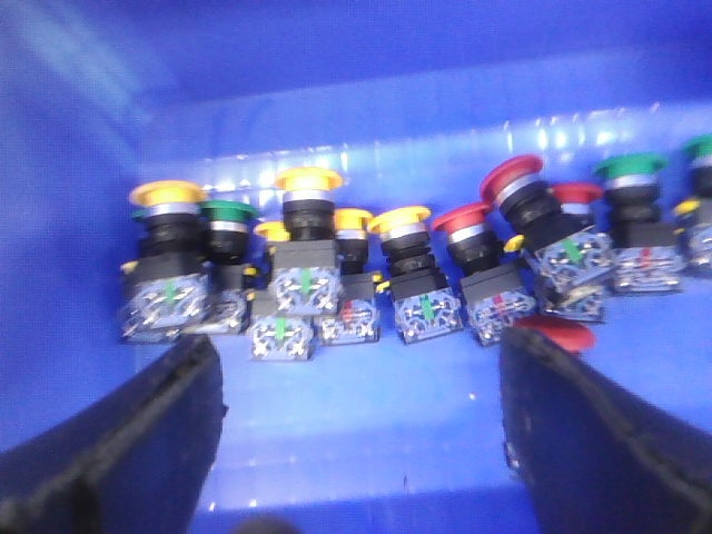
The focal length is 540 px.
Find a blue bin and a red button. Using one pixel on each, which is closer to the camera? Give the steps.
Blue bin: at (408, 97), depth ≈ 36.1 cm
Red button: at (527, 164), depth ≈ 29.2 cm
Comparison: 29.2 < 36.1
Closer: red button
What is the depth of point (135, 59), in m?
0.321
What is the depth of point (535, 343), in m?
0.102
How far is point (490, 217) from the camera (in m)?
0.328
